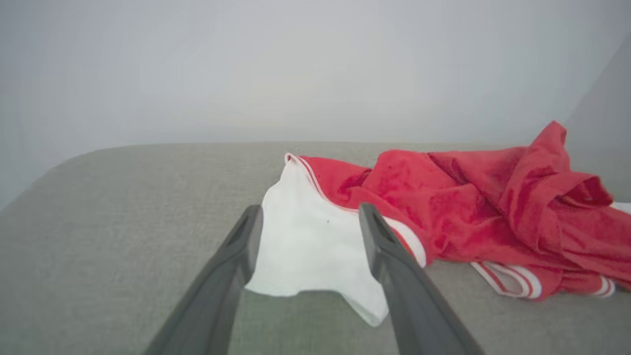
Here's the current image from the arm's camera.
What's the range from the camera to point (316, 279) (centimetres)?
18.0 cm

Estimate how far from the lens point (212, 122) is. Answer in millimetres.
505 mm

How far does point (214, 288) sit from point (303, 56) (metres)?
0.432 m

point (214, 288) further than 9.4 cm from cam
no

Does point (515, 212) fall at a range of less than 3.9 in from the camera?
no

